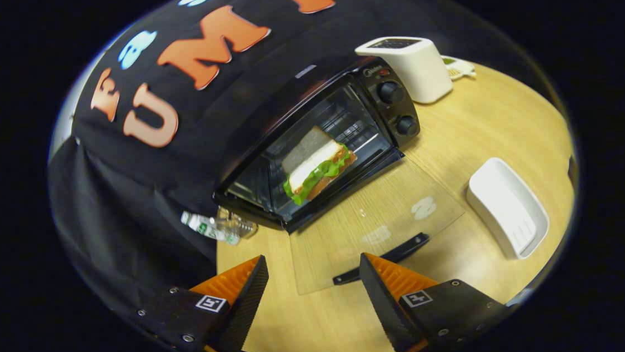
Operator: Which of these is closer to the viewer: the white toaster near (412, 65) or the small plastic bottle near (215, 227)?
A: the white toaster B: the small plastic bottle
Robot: A
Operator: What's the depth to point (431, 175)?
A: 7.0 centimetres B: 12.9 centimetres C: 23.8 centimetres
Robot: C
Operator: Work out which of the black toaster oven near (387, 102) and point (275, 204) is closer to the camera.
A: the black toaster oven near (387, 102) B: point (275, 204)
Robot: A
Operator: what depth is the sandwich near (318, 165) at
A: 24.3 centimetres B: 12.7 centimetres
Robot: A
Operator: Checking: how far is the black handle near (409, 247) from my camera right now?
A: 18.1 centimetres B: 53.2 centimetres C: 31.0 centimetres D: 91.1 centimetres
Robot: A
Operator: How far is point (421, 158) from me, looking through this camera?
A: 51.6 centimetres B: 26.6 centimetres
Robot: B
